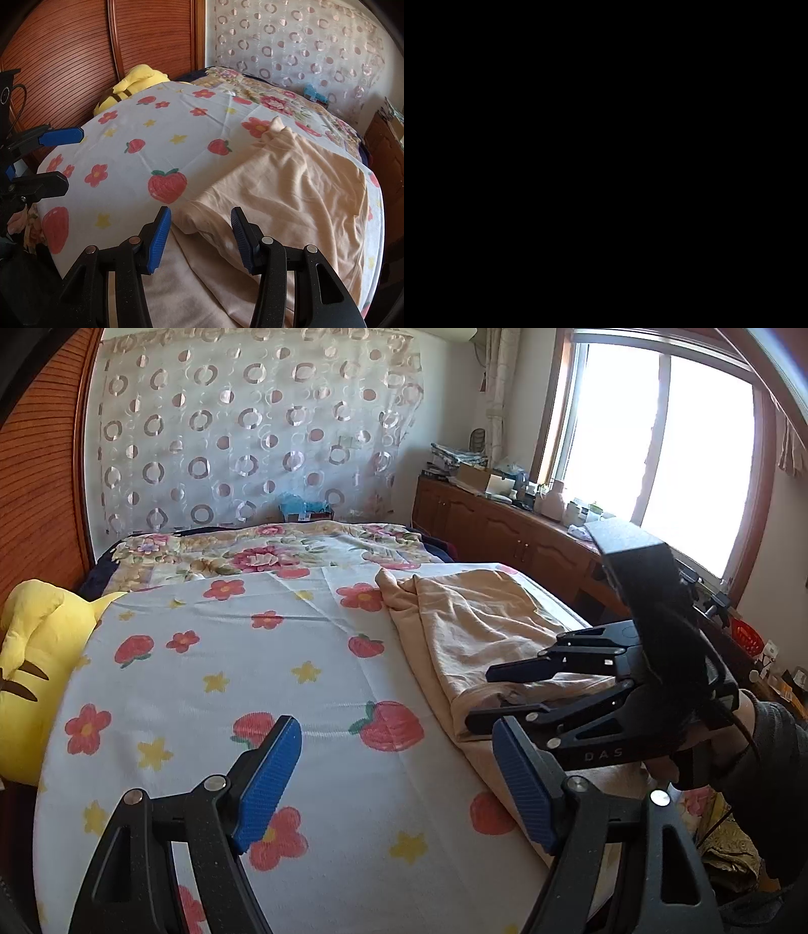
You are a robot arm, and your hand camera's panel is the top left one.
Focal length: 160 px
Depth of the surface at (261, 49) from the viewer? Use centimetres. 132.2 cm
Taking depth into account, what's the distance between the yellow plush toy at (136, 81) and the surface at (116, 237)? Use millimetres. 584 mm
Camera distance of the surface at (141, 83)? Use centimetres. 51.7 cm
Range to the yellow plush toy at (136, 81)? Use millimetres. 504 mm
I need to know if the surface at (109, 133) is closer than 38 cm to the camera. Yes
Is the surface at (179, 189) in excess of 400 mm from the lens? No
